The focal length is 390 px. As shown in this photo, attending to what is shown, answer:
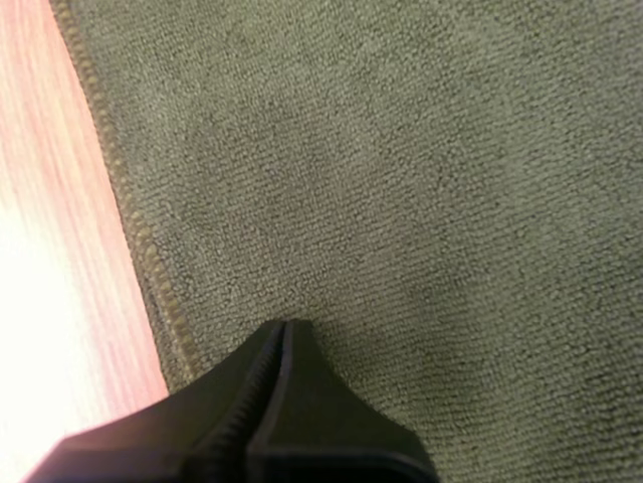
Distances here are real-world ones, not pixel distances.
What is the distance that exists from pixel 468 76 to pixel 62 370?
185 millimetres

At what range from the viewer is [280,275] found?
0.528 ft

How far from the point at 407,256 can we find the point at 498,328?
0.046 metres

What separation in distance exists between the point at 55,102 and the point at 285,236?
92mm

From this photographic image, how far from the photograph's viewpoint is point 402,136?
16.0cm

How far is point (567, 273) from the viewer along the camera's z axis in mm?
154

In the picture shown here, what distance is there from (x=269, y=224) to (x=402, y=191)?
5.6cm

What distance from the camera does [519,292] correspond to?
15.5 centimetres

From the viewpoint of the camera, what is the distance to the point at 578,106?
0.520 ft

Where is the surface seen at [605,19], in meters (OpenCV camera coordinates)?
(0.086, -0.068, 0.120)

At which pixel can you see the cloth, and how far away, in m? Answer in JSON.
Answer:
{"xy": [402, 201], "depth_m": 0.161}

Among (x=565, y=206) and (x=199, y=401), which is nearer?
(x=199, y=401)

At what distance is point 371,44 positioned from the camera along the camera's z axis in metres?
0.128

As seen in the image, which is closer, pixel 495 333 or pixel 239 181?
pixel 239 181

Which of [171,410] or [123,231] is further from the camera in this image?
[123,231]

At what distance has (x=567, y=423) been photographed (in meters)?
0.149

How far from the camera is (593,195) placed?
0.511ft

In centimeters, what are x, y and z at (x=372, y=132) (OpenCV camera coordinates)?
(1.8, -4.4, 16.1)
